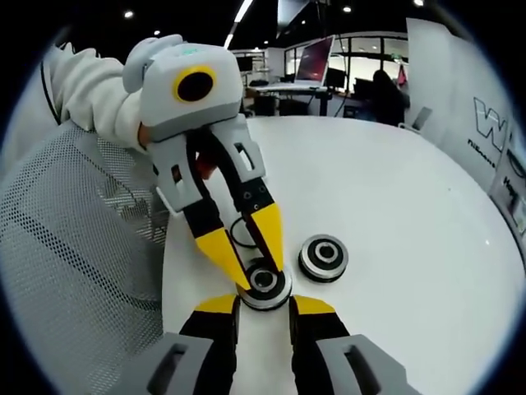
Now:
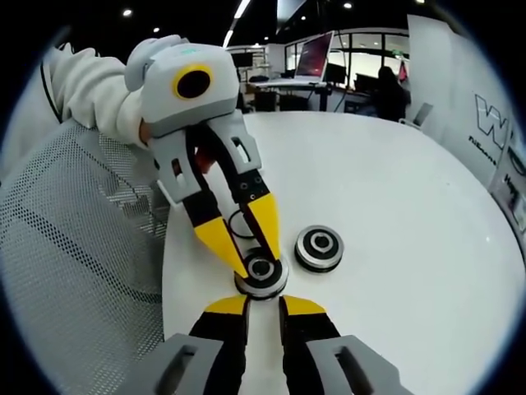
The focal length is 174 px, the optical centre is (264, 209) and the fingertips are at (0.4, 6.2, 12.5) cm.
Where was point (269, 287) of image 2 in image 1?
[272, 299]
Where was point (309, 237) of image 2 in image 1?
[314, 247]
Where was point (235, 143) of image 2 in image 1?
[238, 149]
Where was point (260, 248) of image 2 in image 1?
[262, 258]
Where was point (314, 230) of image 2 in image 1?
[319, 239]
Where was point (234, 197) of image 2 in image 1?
[236, 205]
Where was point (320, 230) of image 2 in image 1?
[325, 240]
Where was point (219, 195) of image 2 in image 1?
[221, 203]
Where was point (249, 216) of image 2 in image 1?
[252, 226]
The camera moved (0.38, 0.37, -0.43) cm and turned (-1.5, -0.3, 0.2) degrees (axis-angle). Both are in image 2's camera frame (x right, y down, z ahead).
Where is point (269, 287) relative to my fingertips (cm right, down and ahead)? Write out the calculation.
Match in image 1: (272, 299)
Lens distortion: small
Corrected for the turn = (272, 299) rotated by (1.5, 0.3, -0.2) degrees = (273, 293)
Disparity in y = 293 - 287 = 6 px, too small to triangulate
Estimated depth ≈ 11.7 cm
Right of the camera ≈ 0.3 cm
Down from the camera ≈ 5.6 cm
Offset = (right, down, depth) - fingertips = (0.3, 5.6, 11.7) - (0.4, 6.2, 12.5) = (-0.1, -0.6, -0.8) cm
Between the fingers? yes
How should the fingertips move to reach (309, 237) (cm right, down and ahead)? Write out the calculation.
Match in image 1: (314, 247)
Lens distortion: small
Corrected for the turn = (314, 247) rotated by (1.5, 0.3, -0.2) degrees = (315, 242)
Disparity in x = 315 - 309 = 6 px, too small to triangulate
Estimated depth ≈ 14.4 cm
Right of the camera = (x - centre x) * depth / focal length = (309 - 264) * 14.4 / 174 = 3.7 cm
Down from the camera = (y - centre y) * depth / focal length = (237 - 209) * 14.4 / 174 = 2.3 cm
Offset = (right, down, depth) - fingertips = (3.7, 2.3, 14.4) - (0.4, 6.2, 12.5) = (3.3, -3.9, 1.9) cm
Between the fingers? no
